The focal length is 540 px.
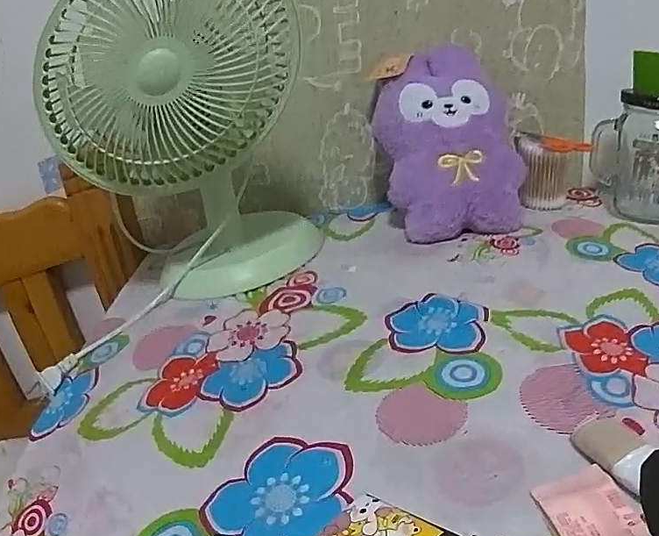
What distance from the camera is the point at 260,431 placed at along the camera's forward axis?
0.31 meters

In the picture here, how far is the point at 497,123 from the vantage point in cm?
51.7

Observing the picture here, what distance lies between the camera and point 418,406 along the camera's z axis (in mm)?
305

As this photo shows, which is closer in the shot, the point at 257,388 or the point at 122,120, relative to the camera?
the point at 257,388

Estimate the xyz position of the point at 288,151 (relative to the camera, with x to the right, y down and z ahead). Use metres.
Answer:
(-0.052, -0.138, 0.633)

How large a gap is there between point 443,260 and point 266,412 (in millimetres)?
226

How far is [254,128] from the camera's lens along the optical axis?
0.43m

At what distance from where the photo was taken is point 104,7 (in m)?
0.36

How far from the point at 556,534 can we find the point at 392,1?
55.4 centimetres

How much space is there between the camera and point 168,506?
0.27 metres

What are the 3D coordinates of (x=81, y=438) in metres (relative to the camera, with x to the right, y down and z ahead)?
(-0.183, 0.106, 0.343)

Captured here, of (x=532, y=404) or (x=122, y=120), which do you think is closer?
(x=532, y=404)

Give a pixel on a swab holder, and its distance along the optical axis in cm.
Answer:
(542, 174), 54.7 cm

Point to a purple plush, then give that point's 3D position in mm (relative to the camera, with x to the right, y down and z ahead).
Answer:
[449, 143], at (109, -121, 501)

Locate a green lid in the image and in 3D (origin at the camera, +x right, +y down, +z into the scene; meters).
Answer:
(656, 75), at (0.305, -0.211, 0.446)

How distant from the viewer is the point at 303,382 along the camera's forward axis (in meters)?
0.35

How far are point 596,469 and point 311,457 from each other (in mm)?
153

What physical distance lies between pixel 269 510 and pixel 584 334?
9.38 inches

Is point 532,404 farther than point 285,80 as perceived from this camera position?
No

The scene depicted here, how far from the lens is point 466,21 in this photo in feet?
1.85

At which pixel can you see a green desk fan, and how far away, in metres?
[169,117], 0.392 metres
